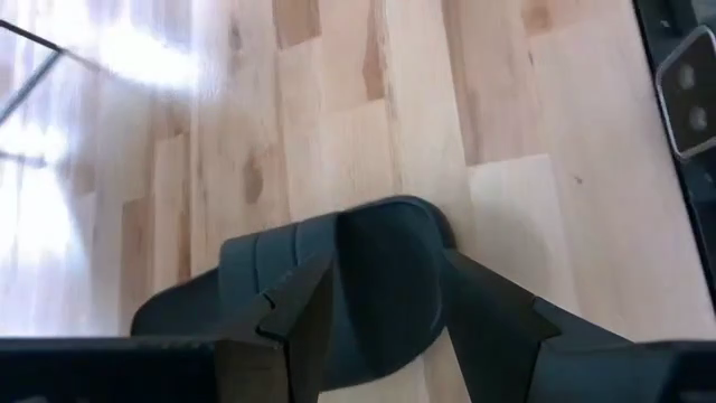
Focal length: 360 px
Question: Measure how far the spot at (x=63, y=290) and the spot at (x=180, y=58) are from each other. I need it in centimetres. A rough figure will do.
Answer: 26 cm

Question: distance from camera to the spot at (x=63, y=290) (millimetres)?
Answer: 361 mm

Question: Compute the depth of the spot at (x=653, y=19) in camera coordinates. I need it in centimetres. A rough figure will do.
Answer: 18 cm

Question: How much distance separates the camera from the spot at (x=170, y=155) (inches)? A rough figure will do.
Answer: 13 in

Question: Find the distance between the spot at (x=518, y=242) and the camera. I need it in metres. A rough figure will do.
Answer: 0.20 m

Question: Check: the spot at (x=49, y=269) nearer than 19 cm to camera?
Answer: no

